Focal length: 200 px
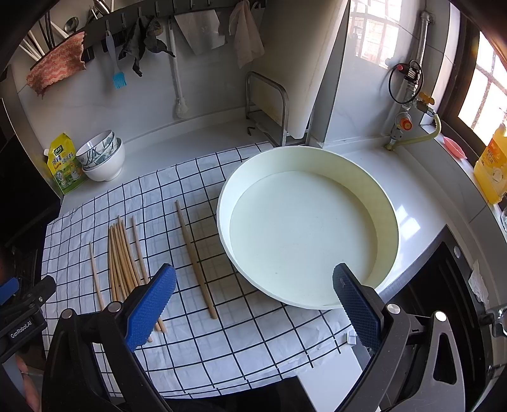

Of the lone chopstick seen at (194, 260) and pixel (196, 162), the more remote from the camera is pixel (196, 162).
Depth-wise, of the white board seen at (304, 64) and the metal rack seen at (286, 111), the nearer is the white board.
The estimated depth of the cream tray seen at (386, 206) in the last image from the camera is 297 mm.
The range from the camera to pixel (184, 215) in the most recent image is 360 mm.
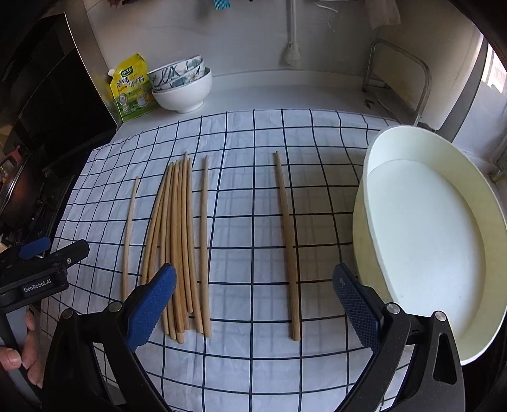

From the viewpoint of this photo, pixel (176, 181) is 257 mm away.
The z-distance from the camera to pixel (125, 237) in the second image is 232 mm.
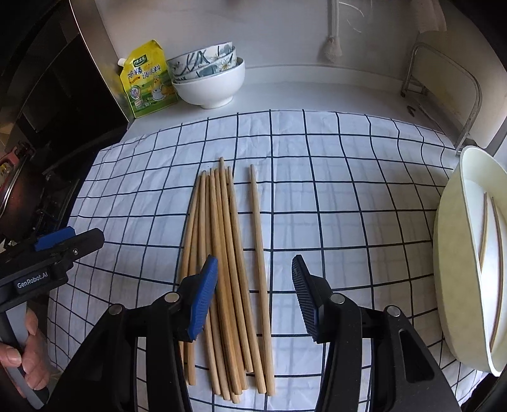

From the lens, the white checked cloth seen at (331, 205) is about 194 mm away.
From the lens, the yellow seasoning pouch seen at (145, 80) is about 312 mm away.
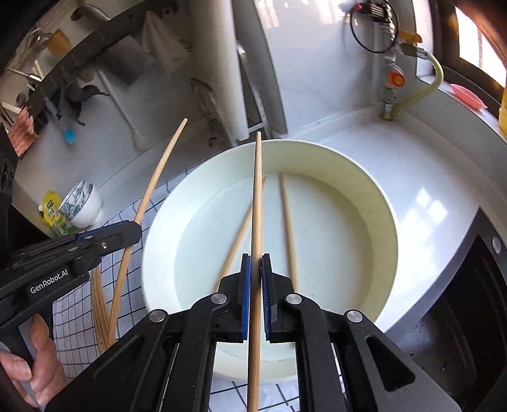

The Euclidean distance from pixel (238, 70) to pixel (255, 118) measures 127 mm.
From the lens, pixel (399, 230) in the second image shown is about 173 mm away.
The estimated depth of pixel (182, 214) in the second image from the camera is 233 mm.
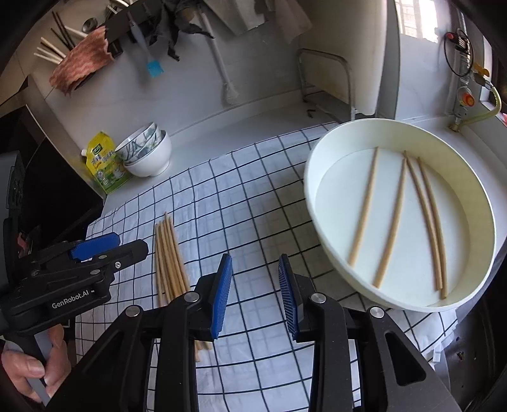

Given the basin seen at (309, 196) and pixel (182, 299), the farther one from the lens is the basin seen at (309, 196).
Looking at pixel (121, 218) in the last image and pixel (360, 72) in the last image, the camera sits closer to pixel (360, 72) in the last image.
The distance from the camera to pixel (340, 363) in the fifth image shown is 43 mm.
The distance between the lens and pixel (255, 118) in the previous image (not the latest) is 339 mm.
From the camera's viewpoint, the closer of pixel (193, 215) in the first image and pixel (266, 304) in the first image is pixel (266, 304) in the first image.
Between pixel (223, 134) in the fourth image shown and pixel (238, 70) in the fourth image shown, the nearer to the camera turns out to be pixel (238, 70) in the fourth image shown.
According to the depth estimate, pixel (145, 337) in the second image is 65 mm from the camera.
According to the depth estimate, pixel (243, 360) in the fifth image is 186 mm from the camera.
